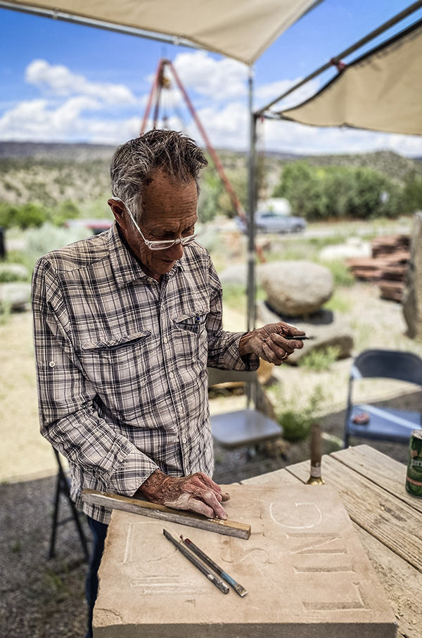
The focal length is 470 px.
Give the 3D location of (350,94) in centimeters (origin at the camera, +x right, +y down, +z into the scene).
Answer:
(75, -120, 253)

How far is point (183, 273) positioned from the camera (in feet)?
4.64

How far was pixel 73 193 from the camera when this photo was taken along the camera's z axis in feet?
90.9

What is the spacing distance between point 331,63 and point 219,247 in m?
9.57

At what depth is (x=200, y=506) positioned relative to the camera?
3.52 ft

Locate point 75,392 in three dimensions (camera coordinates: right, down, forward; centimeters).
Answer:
(-34, 18, 118)

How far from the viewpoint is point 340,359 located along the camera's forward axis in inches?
237

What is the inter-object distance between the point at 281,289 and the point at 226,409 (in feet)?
5.58

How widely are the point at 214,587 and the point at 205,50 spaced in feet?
9.35

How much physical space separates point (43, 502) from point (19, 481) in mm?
395

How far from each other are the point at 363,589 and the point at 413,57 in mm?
2263

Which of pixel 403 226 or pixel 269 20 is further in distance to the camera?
pixel 403 226

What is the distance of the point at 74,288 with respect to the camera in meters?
1.21

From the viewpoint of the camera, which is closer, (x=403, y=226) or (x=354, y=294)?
(x=354, y=294)

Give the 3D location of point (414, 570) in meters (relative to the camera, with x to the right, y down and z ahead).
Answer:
(0.45, 0.55, 1.04)

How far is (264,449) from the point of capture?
151 inches

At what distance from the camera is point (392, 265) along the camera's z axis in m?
9.77

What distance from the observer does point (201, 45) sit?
2.77m

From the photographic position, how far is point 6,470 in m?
3.73

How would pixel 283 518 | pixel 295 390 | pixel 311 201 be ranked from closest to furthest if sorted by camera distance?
pixel 283 518, pixel 295 390, pixel 311 201

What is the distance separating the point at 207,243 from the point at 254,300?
8290mm

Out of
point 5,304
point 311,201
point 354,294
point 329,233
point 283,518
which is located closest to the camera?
point 283,518

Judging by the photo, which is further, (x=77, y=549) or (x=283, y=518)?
(x=77, y=549)
